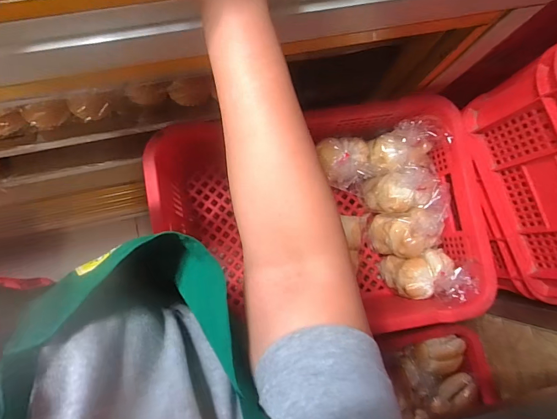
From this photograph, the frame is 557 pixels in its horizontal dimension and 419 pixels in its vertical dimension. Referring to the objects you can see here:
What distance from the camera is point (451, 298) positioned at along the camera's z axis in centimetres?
57.1

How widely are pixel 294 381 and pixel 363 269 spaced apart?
1.807 ft

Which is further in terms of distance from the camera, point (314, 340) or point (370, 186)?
point (370, 186)

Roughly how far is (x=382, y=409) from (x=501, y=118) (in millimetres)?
495

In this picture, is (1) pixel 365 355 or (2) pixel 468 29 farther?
(2) pixel 468 29

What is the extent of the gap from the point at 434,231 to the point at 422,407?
0.446m

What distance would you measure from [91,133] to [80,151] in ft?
0.674

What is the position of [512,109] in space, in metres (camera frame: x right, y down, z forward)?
(0.336, -0.143, 0.517)

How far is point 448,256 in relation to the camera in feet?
2.168

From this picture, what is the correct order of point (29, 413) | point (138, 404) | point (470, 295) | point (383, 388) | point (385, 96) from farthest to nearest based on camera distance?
point (385, 96) > point (470, 295) > point (383, 388) > point (138, 404) > point (29, 413)

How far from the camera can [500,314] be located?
741mm

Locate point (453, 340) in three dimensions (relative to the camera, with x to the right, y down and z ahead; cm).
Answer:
(40.0, 29.9, 82.5)

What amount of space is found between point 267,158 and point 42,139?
2.015 ft

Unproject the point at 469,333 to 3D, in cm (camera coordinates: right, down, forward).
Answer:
(42.7, 27.7, 80.9)

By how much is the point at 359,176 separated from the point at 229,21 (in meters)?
0.389

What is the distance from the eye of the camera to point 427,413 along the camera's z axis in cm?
79.9

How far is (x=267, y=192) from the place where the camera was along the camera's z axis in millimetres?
260

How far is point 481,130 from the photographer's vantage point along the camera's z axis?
0.582 meters

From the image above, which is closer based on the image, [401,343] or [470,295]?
[470,295]

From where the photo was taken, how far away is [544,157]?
496 millimetres

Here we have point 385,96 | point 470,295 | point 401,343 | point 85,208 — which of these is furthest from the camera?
point 85,208

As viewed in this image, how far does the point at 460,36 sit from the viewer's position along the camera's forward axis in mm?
469

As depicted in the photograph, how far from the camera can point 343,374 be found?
0.218 m
